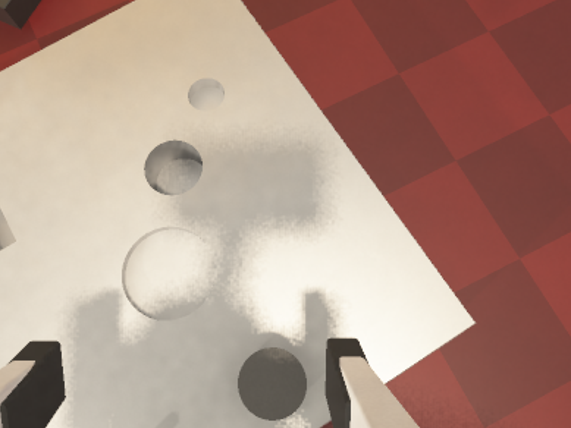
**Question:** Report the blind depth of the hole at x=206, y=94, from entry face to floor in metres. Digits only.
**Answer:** 0.007

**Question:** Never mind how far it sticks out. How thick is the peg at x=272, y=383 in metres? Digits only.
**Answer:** 0.023

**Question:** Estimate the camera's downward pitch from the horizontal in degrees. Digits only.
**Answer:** 75

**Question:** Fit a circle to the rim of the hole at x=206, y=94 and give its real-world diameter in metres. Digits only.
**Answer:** 0.017

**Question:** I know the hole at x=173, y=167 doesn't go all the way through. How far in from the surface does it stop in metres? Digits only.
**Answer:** 0.021

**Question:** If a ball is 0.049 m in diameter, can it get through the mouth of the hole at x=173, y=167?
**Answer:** Nope

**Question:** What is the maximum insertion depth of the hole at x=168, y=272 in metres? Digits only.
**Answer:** 0.005

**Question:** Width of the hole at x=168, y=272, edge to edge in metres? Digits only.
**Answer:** 0.038

